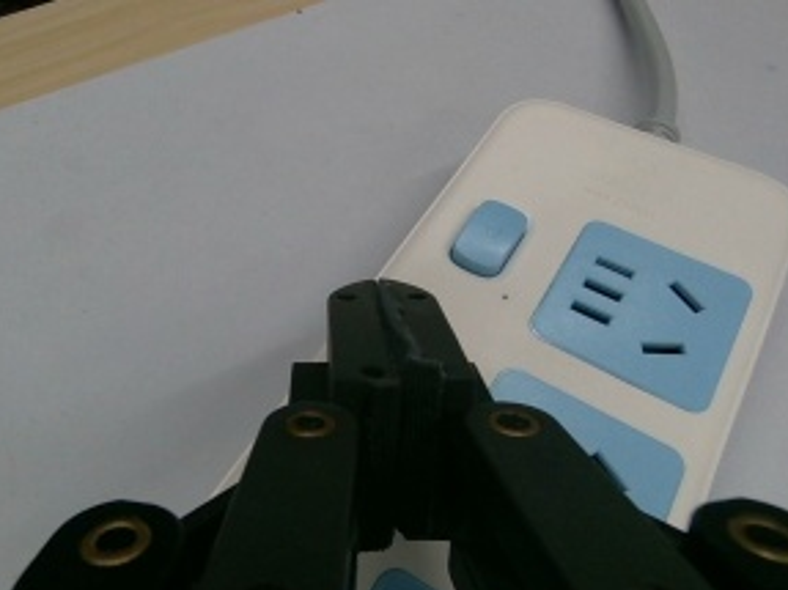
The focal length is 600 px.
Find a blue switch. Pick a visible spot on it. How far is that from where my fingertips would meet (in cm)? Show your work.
Where the fingertips would meet: pixel (388, 340), depth ~ 11.2 cm
Blue switch: pixel (495, 229), depth ~ 12.4 cm
Forward = object depth - fingertip depth = 12.4 - 11.2 = 1.2 cm
Right of the fingertips ~ 2.4 cm
Down from the fingertips ~ -2.3 cm
Straight-line distance = sqrt(forward**2 + right**2 + down**2) = sqrt(1.2**2 + 2.4**2 + (-2.3)**2) = 3.5 cm
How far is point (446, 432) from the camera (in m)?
0.079
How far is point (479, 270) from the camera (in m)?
0.121
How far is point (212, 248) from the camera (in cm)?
16.6
